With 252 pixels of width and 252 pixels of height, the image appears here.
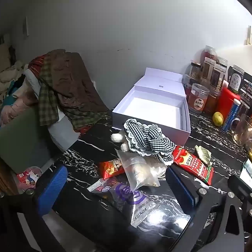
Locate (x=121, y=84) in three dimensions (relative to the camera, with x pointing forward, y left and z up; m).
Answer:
(0.841, 0.028, 0.308)

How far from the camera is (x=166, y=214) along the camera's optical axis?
0.178 m

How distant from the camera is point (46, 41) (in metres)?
0.843

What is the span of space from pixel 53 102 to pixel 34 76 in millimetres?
217

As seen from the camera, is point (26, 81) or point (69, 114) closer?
point (69, 114)

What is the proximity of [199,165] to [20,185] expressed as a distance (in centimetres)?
101.4

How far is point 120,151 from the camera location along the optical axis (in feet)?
0.765

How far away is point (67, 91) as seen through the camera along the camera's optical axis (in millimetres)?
694

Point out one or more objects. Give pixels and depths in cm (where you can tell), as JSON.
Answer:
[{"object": "open white box", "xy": [154, 108], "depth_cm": 45.4}, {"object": "black-and-white checked dress", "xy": [145, 139], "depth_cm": 22.3}, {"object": "red snack packet", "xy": [111, 168], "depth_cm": 22.5}, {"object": "purple-printed packet", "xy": [131, 196], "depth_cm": 16.9}, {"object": "lemon", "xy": [218, 118]}, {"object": "clear zip bag", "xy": [141, 172]}]

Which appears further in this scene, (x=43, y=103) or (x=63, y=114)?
(x=63, y=114)

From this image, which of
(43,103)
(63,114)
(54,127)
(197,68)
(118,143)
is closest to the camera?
(118,143)

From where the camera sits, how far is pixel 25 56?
115.9 centimetres

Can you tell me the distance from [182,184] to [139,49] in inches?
29.72

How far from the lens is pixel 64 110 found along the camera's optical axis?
74.4 centimetres

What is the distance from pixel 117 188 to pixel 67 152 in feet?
0.587

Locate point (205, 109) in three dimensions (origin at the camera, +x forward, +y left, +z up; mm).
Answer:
(472, -380, 83)

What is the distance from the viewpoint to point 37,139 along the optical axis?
78.4 cm

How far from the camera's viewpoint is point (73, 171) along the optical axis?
24.4 centimetres
